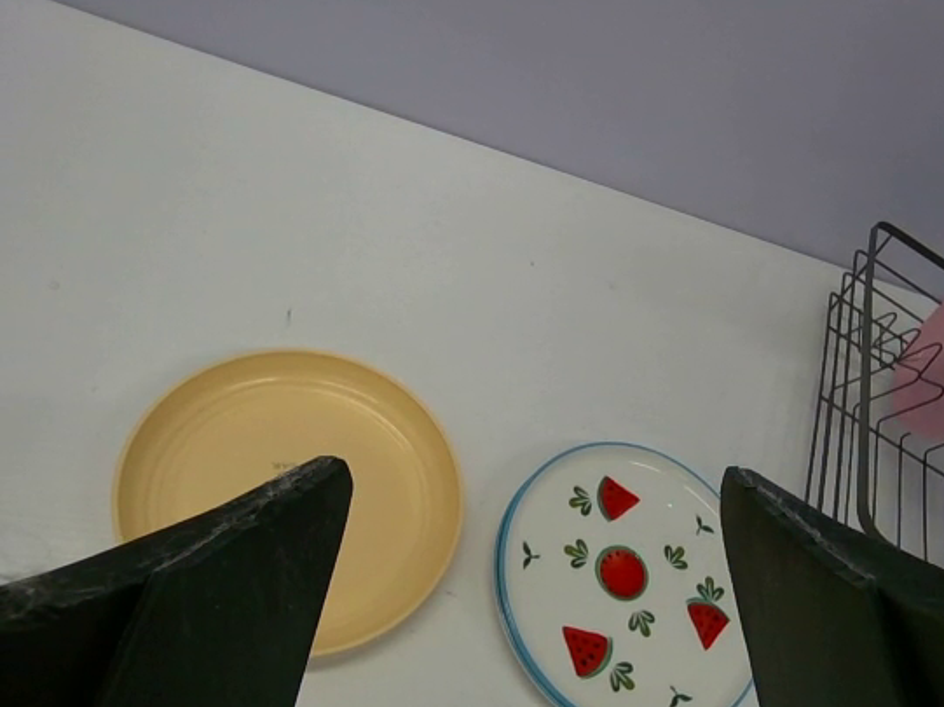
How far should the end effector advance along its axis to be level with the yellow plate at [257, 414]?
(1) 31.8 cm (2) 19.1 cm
2

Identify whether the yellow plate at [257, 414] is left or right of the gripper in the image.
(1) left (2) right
1

